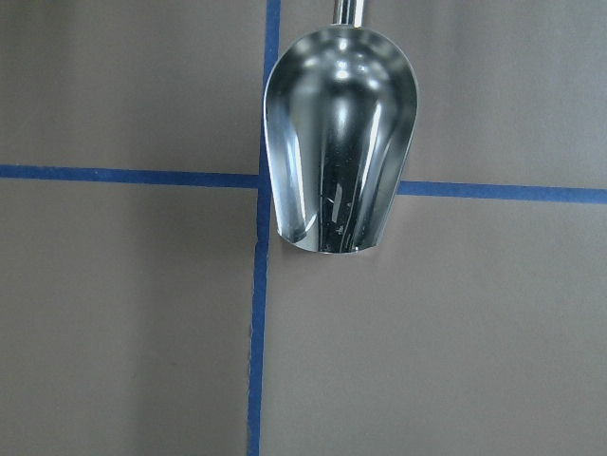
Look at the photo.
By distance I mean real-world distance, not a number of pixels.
**So how far is the point at (566, 391) from the point at (430, 32)?**
276 mm

**The point at (410, 127) further away than the point at (228, 206)? Answer yes or no.**
No

**Is the point at (450, 241) at less than 600 mm from the camera? Answer yes or no.**
Yes

